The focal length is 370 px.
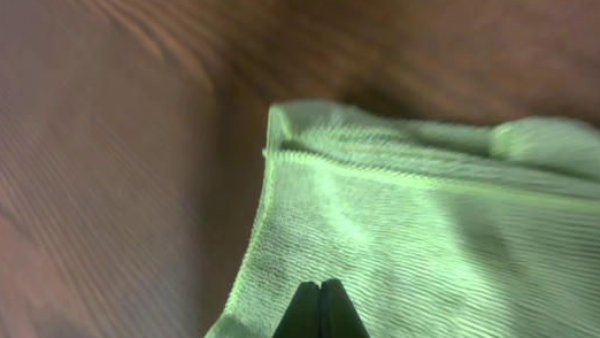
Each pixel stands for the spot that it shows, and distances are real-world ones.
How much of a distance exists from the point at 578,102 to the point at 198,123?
21.0 cm

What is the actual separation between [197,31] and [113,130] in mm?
98

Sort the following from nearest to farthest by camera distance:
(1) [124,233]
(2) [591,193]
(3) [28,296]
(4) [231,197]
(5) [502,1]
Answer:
1. (2) [591,193]
2. (5) [502,1]
3. (4) [231,197]
4. (1) [124,233]
5. (3) [28,296]

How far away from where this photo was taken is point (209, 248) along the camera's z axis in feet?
0.748

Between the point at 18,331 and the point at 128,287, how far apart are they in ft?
0.390

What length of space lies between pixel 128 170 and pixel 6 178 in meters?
0.152

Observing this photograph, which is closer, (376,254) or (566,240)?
(566,240)

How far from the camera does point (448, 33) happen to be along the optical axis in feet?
0.617

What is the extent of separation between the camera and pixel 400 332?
15.9 cm

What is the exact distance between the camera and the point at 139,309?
0.243 meters

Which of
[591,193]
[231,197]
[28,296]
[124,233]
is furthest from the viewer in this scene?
[28,296]

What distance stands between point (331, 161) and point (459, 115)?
66 mm

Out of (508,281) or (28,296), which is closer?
(508,281)

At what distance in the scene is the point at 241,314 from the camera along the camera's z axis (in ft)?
0.608

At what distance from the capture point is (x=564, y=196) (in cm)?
14.3

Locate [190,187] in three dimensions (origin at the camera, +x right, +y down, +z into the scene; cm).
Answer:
(-7.0, 1.2, 24.3)

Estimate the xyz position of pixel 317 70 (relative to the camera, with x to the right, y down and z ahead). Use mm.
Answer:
(11, -57, 218)

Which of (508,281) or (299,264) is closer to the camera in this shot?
(508,281)

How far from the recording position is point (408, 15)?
0.654ft

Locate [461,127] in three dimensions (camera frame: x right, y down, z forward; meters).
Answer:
(0.076, -0.020, 0.173)

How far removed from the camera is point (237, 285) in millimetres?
191

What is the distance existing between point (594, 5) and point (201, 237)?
0.236 m

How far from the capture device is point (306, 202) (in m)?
0.187
